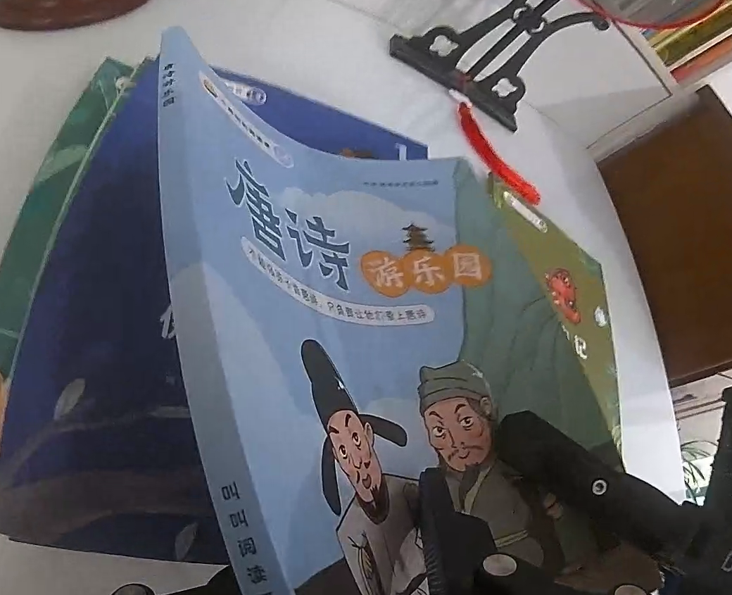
**Question:** Please determine how far apart point (102, 485) and the dark-blue book at (95, 351) are.
**Answer:** 4.0 cm.

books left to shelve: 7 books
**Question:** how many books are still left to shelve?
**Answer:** there are 7 books left to shelve.

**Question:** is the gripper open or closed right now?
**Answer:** it looks open

**Question:** depth of the dark-blue book at (95, 351)
**Answer:** 11.3 cm.

**Question:** Estimate the true distance between the green book at (30, 239) and the white counter at (312, 63).
**Answer:** 24.1 cm.

**Question:** Point (540, 124) — depth?
**Answer:** 51.5 cm.

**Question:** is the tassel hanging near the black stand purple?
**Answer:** no, that tassel is red.

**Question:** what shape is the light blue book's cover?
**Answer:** it's a rectangle, though the top edge looks curved because the cover is bent.

